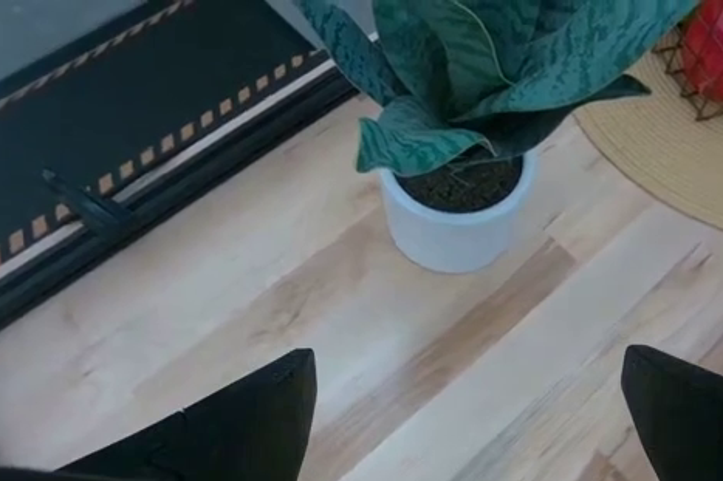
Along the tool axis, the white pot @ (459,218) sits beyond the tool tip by one hundred eighty-six millimetres.
